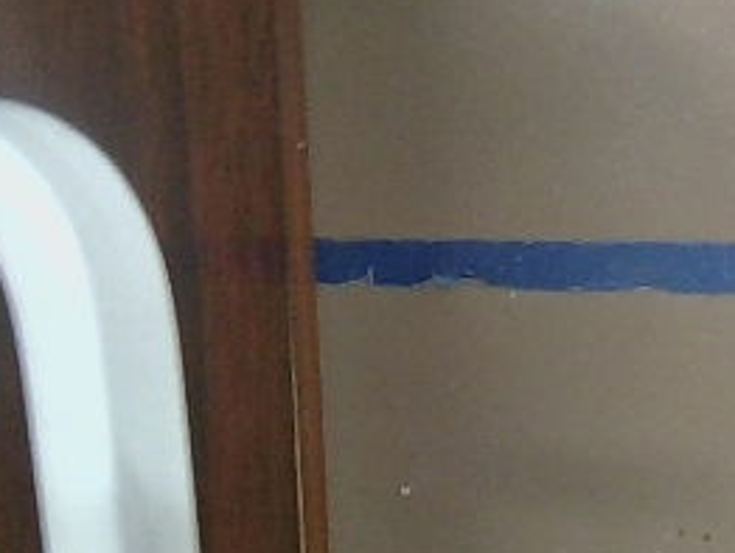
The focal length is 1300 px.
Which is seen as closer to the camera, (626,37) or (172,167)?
(172,167)

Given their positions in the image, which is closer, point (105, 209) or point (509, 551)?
point (105, 209)

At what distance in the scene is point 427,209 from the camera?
263 millimetres

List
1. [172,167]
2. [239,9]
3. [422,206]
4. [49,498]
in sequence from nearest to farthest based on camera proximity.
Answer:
[49,498] < [172,167] < [239,9] < [422,206]

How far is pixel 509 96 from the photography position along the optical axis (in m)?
0.254

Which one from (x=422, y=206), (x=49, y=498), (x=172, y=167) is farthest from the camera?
(x=422, y=206)

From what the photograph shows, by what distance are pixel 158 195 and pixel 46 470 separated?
0.112 metres

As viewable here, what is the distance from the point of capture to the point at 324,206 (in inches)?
10.67

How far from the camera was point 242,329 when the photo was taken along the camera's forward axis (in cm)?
24.2

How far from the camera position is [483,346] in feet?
0.856

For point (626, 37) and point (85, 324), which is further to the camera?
point (626, 37)

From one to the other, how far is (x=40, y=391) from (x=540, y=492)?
0.168m

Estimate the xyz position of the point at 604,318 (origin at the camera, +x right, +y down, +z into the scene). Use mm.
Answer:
(46, 8, 250)

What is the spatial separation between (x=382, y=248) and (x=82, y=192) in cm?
15.9

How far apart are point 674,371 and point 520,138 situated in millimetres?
54

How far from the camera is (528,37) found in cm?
25.1

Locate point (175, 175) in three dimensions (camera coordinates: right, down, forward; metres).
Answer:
(-0.031, -0.016, 0.219)

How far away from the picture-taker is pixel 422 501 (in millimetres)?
270

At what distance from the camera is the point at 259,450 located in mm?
249

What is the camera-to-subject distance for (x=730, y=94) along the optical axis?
0.778 feet

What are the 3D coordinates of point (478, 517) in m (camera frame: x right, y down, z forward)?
(0.023, 0.050, 0.265)

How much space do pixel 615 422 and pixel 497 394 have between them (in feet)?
0.081

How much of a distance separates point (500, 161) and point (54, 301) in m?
0.159
